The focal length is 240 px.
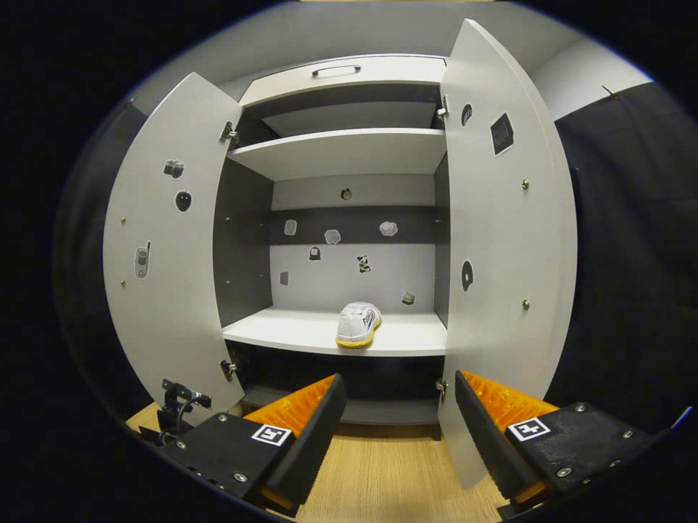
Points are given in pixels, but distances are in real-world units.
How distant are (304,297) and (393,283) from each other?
27.2 cm

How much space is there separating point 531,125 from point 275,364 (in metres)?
0.794

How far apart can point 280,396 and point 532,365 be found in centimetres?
55.2

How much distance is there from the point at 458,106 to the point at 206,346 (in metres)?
0.655

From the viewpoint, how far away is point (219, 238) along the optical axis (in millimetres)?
460

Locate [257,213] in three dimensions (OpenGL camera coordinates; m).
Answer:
(-0.268, 0.153, -0.620)

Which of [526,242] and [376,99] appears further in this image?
[376,99]

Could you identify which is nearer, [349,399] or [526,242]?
[526,242]

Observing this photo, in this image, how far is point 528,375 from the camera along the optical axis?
11.1 centimetres

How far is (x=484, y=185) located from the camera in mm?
202

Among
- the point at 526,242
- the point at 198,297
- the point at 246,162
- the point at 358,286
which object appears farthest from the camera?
the point at 358,286

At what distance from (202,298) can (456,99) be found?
0.600 meters

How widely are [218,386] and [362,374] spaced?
38.7 cm

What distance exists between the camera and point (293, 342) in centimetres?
40.5

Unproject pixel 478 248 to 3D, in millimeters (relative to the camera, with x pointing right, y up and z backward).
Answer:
(143, 17, -228)

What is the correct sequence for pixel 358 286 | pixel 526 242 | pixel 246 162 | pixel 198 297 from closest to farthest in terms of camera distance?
pixel 526 242
pixel 198 297
pixel 246 162
pixel 358 286

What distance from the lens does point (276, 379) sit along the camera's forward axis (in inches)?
21.30

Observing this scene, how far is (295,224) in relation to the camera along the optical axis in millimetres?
684

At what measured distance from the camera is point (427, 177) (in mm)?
614

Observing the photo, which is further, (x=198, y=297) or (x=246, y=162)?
(x=246, y=162)

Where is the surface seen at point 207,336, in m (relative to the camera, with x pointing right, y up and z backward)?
(-0.297, -0.164, -0.382)

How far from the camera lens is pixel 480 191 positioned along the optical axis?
8.44 inches

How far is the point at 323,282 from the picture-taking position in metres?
0.677
